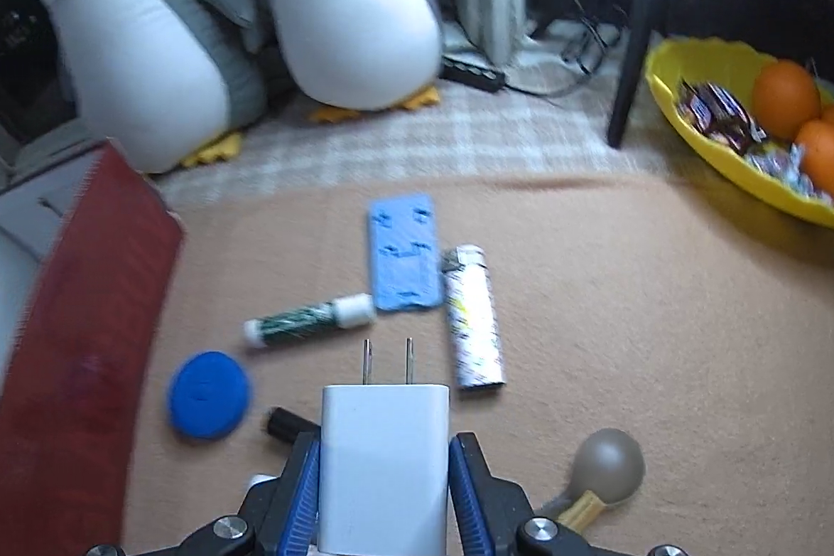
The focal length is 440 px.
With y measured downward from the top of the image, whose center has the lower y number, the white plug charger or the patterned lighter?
the patterned lighter
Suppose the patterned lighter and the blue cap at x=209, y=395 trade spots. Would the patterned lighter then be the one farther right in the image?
no
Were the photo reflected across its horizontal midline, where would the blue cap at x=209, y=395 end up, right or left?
left
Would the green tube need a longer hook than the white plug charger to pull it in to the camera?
yes
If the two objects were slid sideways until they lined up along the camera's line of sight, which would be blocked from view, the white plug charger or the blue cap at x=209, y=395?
the blue cap
